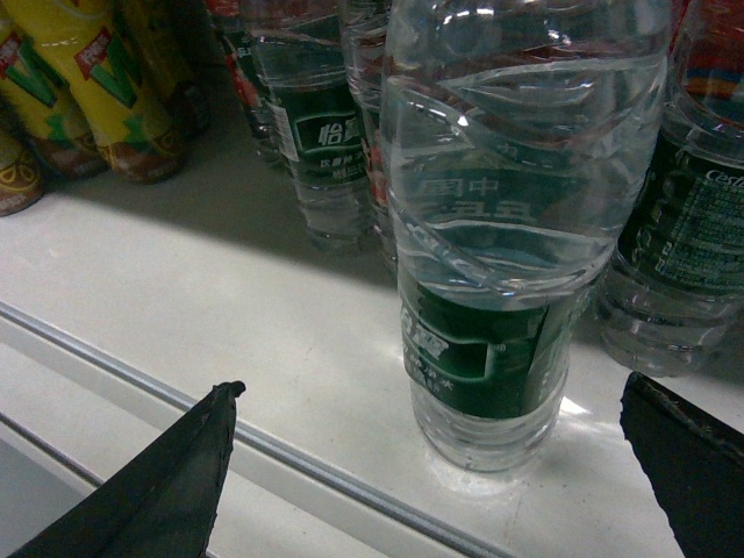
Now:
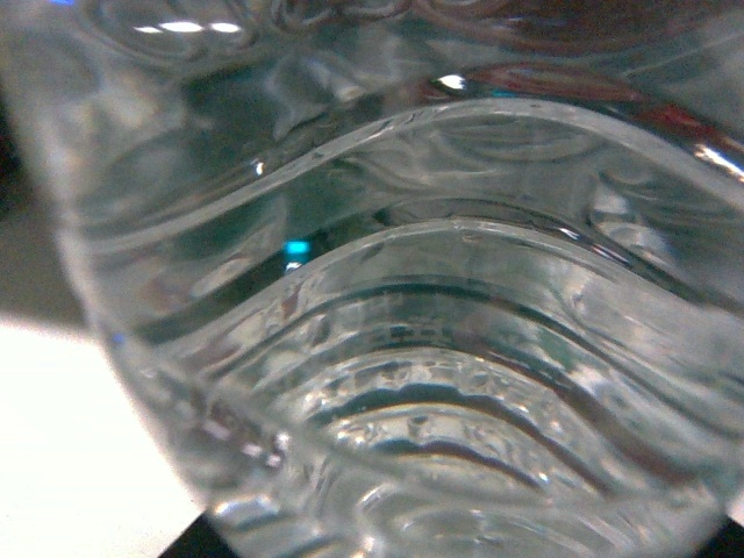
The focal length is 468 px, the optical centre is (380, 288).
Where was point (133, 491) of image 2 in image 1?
[259, 350]
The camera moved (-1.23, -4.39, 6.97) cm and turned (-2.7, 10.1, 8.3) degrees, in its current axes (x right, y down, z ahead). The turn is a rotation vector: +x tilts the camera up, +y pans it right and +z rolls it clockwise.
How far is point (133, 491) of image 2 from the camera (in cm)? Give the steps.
Same point in image 1: (259, 350)
Lens distortion: small
Corrected for the turn = (259, 350) rotated by (2.7, -10.1, -8.3) degrees = (177, 355)
Parallax in y = 355 - 491 = -136 px
Pixels from centre = 355 - 288 = 67 px
Depth = (focal length · move down - pixels from centre · move ahead) / parallax = (468 · (-4.39) - 67 · 6.97) / (-136) = (-2054.52 - 466.99) / (-136) = -2521.51 / (-136) = 18.5 cm
